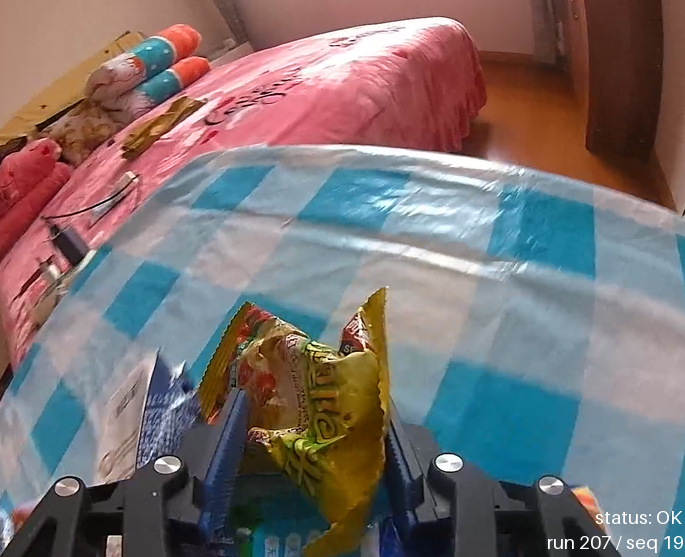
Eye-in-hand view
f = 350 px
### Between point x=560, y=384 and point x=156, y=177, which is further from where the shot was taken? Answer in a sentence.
Of point x=156, y=177 and point x=560, y=384, the more distant from the viewpoint is point x=156, y=177.

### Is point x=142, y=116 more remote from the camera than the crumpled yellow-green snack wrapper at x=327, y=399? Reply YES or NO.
YES

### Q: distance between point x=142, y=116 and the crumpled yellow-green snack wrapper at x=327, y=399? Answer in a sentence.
Taking depth into account, point x=142, y=116 and the crumpled yellow-green snack wrapper at x=327, y=399 are 1.941 m apart.

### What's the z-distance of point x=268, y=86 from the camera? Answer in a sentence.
The photo places point x=268, y=86 at a depth of 0.845 m.

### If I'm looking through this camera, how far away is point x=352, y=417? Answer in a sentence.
Point x=352, y=417 has a depth from the camera of 0.093 m.

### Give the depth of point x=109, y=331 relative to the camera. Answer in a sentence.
The distance from the camera to point x=109, y=331 is 0.198 m.

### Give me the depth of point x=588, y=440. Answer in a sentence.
Measured from the camera, point x=588, y=440 is 0.093 m away.

